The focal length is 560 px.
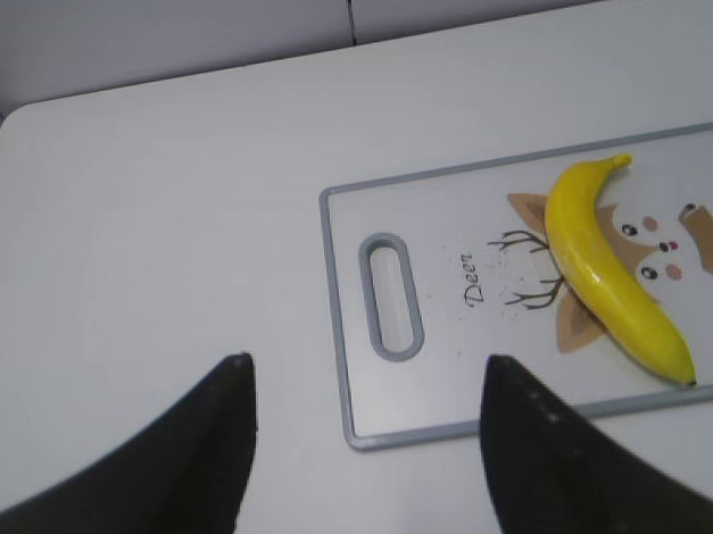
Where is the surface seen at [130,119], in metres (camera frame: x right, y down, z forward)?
(-0.231, -0.150, 0.569)

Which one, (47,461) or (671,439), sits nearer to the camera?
(671,439)

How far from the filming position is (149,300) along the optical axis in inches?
18.38

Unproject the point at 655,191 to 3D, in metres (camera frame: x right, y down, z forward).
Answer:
(0.243, -0.062, 0.454)

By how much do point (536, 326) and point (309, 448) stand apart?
0.185m

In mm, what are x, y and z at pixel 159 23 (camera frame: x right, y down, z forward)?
(-192, -239, 543)

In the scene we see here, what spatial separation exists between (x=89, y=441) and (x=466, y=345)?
285 millimetres

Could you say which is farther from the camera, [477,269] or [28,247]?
[28,247]

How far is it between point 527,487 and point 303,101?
508mm

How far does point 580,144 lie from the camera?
0.485 m

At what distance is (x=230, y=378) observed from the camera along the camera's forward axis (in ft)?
0.344

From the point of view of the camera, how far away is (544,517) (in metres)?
0.086

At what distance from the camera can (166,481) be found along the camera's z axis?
74 millimetres

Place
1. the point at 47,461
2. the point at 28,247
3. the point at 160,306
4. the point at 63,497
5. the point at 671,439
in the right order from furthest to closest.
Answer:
1. the point at 28,247
2. the point at 160,306
3. the point at 47,461
4. the point at 671,439
5. the point at 63,497

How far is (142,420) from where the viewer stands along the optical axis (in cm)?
42.0

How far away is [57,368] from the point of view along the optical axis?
17.62 inches

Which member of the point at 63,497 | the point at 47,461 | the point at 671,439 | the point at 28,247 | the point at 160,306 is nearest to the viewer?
the point at 63,497

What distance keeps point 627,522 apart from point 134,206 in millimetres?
516

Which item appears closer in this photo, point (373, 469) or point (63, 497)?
point (63, 497)

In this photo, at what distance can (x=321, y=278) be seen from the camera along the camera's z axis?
0.458m

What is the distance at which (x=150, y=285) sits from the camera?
0.474m

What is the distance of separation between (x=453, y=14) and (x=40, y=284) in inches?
18.66

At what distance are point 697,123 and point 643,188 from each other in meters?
0.093
